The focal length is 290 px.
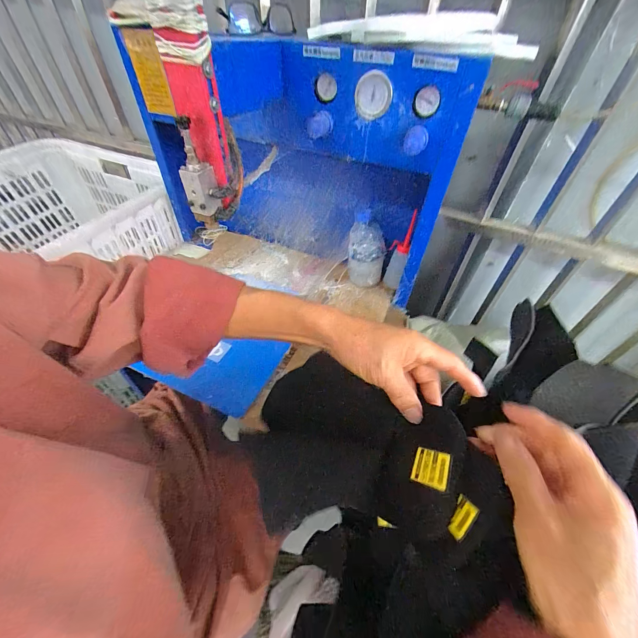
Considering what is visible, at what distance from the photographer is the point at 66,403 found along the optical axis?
27.7 centimetres

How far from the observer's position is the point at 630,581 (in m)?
0.160

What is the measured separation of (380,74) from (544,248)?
463mm

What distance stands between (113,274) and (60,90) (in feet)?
3.417

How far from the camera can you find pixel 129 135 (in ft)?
2.890

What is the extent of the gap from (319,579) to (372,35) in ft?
2.482

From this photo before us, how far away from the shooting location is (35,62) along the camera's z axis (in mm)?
830

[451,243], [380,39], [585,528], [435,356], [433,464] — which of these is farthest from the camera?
[451,243]

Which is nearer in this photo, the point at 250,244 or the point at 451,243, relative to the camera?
the point at 451,243

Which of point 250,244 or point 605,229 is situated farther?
point 250,244

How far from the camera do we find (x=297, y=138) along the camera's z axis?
0.558 meters

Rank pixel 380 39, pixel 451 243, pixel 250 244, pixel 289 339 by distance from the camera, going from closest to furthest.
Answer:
1. pixel 289 339
2. pixel 380 39
3. pixel 451 243
4. pixel 250 244

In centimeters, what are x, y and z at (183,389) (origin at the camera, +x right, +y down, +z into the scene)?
(-23.9, 12.6, 51.5)

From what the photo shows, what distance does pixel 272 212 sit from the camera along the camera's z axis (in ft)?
2.547

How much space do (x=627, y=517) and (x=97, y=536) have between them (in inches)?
13.03

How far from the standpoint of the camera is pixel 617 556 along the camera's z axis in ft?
0.539

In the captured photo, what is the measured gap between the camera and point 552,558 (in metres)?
0.173

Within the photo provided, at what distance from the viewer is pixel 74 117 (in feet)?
3.010

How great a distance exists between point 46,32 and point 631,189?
1382 millimetres

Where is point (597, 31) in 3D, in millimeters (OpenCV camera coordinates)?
(401, -412, 405)

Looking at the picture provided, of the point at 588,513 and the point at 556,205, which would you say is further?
the point at 556,205

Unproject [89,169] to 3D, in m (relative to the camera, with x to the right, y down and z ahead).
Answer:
(-0.741, -0.483, 0.934)

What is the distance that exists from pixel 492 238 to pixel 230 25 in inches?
25.84
